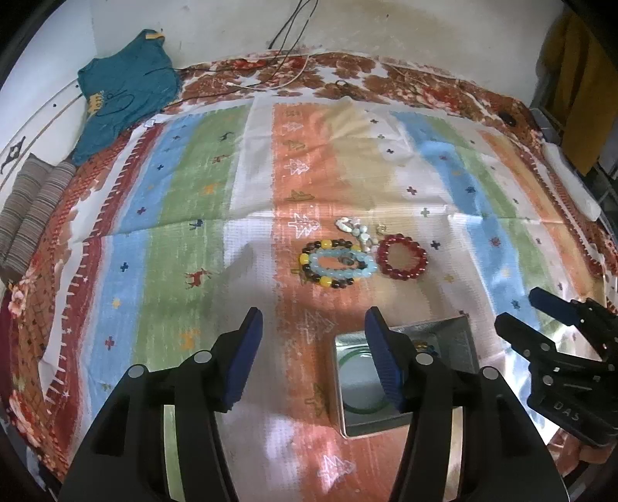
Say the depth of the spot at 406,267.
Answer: 29.9 centimetres
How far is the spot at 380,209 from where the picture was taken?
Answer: 33.9 centimetres
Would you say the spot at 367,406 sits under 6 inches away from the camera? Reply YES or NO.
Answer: NO
